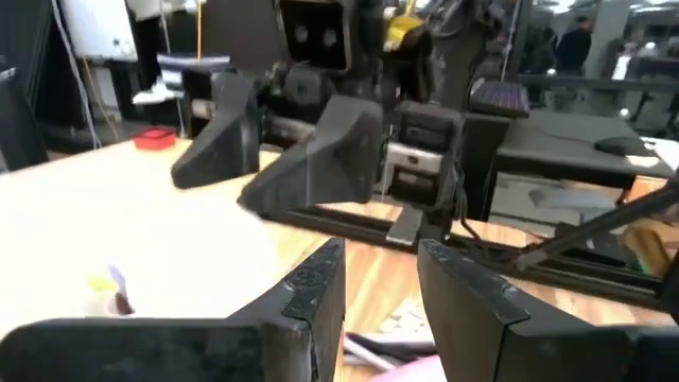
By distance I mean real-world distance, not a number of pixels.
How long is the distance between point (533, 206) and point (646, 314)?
723 millimetres

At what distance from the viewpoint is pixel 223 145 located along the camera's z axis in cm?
18.1

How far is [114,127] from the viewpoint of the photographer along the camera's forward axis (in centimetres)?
356.6

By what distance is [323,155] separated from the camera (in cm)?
16.7

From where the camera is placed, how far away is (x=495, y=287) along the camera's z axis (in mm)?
70

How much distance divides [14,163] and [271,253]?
55.68 inches

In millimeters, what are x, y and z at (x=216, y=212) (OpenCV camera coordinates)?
(-294, 43, 802)

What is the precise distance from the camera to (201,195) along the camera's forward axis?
0.890m

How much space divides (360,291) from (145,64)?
136.94 inches

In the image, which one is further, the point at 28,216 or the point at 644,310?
the point at 28,216

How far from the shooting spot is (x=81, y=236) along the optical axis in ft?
2.262

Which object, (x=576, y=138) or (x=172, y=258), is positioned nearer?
(x=172, y=258)

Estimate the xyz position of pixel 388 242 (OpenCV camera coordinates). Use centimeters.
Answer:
(9.0, 9.4, 66.8)

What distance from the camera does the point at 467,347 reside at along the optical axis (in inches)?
2.75

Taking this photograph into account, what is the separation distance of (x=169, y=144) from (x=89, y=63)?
9.794 feet

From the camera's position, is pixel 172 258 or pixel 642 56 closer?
pixel 172 258

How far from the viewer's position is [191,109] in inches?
9.20

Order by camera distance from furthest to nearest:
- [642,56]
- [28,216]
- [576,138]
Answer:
[642,56], [576,138], [28,216]

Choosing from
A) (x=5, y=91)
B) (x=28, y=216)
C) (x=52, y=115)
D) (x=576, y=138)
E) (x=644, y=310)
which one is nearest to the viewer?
(x=644, y=310)

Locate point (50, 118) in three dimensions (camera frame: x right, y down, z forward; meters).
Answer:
(-2.885, -0.749, 3.351)

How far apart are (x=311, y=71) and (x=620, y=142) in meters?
1.010

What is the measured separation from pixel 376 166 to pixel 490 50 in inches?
15.79

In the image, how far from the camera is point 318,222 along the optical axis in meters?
0.737
